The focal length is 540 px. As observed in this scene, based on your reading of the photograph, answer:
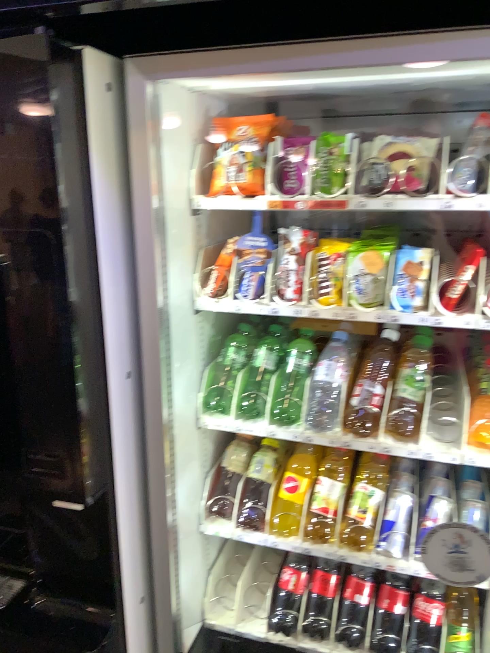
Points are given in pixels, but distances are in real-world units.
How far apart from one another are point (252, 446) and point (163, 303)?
46cm

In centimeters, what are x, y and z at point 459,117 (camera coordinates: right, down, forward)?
(47, -44, 118)

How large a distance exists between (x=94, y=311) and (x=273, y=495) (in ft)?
2.03

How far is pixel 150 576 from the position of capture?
1.14m

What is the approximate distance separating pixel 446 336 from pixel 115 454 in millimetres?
887

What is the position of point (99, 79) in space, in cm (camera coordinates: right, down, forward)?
(-24, -40, 90)

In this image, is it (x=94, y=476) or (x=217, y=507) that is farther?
(x=217, y=507)

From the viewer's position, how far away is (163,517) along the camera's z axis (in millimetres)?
1117

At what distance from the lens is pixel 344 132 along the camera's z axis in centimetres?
119

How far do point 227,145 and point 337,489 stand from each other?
780mm

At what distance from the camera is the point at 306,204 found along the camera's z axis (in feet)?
3.48

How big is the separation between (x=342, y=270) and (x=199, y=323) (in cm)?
35

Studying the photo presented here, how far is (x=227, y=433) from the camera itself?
1346mm

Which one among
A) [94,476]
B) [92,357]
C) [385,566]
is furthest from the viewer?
[385,566]

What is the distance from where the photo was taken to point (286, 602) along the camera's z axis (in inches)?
54.3

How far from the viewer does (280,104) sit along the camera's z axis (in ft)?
3.75

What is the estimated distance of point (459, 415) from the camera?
1.16 metres

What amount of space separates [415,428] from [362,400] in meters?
0.31

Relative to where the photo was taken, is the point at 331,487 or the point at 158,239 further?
the point at 331,487

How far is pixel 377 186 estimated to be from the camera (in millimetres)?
871

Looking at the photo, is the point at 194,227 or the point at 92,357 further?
the point at 194,227

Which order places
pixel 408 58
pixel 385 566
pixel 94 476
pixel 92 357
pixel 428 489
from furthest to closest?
pixel 428 489, pixel 385 566, pixel 94 476, pixel 92 357, pixel 408 58

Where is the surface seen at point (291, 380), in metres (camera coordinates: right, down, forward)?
(0.11, 0.14, 1.24)
